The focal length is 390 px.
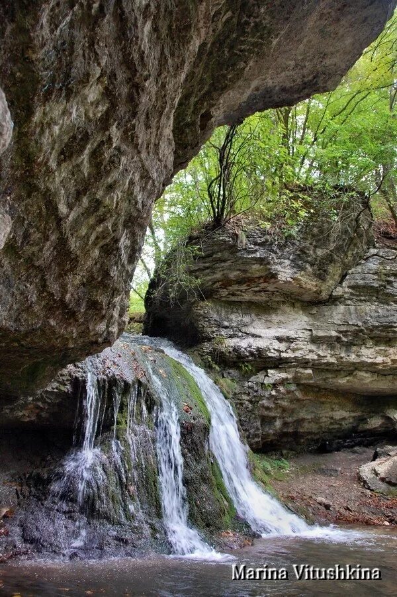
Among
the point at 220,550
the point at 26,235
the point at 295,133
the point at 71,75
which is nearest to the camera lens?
the point at 71,75

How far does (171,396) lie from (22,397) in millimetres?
2600

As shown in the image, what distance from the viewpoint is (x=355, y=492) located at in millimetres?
8781

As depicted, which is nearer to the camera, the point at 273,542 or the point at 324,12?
the point at 324,12

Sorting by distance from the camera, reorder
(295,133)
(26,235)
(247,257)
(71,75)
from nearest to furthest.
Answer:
(71,75) < (26,235) < (247,257) < (295,133)

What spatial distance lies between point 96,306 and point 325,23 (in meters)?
4.16

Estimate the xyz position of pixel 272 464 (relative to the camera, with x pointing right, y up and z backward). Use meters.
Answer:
(1.95, -4.35, -10.27)

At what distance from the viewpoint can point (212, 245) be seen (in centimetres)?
983

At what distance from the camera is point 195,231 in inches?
401

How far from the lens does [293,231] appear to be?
402 inches

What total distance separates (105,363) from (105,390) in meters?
0.49

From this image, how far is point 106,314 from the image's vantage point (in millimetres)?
4207

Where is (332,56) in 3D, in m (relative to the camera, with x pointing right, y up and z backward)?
(1.71, 3.09, -5.00)

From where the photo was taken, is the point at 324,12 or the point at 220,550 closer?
the point at 324,12

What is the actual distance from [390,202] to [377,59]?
4.30 meters

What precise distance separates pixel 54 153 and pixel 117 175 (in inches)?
27.5

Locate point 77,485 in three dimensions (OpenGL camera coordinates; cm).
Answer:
(-170, -262, -549)

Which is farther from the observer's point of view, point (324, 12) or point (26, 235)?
point (324, 12)

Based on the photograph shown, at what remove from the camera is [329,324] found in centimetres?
1051

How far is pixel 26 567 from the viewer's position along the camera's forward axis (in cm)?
409

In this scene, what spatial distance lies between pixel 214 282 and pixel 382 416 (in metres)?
6.43

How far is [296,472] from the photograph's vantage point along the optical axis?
10.1 meters

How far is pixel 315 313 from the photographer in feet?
35.1
